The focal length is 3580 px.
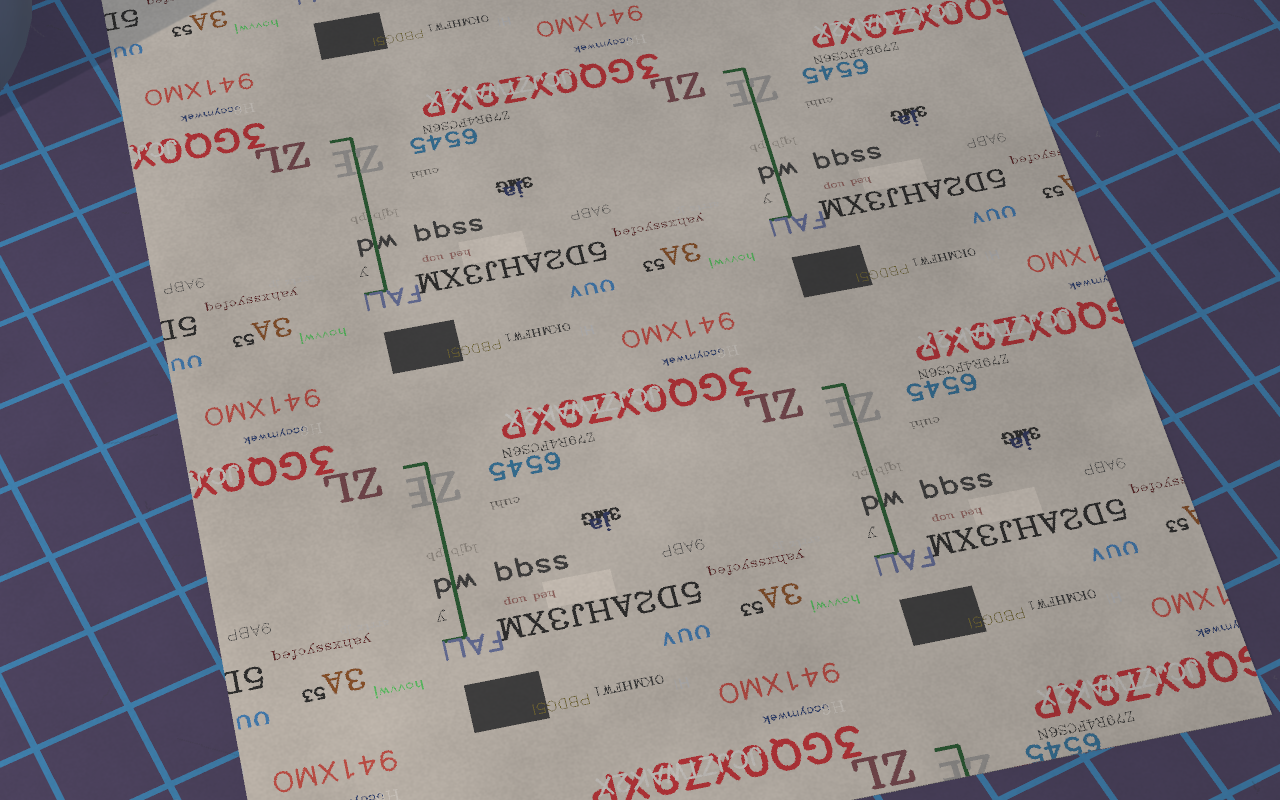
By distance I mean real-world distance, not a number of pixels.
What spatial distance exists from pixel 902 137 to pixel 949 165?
13 millimetres

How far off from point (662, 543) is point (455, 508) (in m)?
0.046

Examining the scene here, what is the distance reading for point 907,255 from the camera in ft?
2.662

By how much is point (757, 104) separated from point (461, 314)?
9.1 cm

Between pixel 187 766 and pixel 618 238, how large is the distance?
0.534 ft

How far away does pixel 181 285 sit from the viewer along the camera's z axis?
808 millimetres

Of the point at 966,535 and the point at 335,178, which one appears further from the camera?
the point at 335,178

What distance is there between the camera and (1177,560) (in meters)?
0.763

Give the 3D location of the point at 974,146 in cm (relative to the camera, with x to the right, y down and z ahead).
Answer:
(7.7, -5.9, 83.0)

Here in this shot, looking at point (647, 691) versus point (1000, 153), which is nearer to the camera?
point (647, 691)

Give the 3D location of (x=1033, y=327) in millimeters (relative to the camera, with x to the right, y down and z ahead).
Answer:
(88, -16, 799)

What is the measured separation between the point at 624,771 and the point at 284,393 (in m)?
0.122

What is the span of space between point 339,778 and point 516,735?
1.47 inches

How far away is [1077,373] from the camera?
0.792 metres

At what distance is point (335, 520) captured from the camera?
2.530 feet

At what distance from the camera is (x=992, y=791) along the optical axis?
2.400 ft

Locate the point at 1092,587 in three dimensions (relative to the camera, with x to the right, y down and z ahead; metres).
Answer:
(0.096, 0.040, 0.759)

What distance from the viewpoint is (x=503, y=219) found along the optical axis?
2.685ft

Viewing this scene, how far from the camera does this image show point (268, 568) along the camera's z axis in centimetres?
76.4

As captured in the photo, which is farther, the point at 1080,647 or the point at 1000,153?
the point at 1000,153

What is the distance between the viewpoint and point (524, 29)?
0.852m
